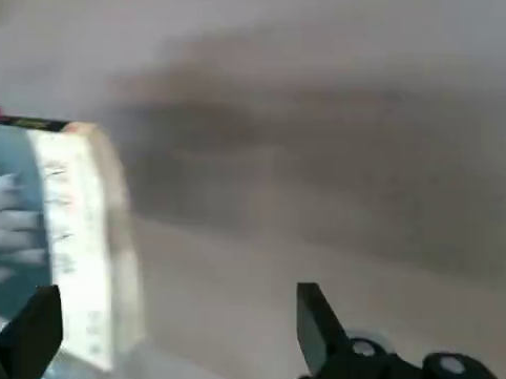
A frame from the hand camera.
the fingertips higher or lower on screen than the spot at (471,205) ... lower
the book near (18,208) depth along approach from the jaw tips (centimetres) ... 17.6
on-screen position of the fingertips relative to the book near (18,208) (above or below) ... below
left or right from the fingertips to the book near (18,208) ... left
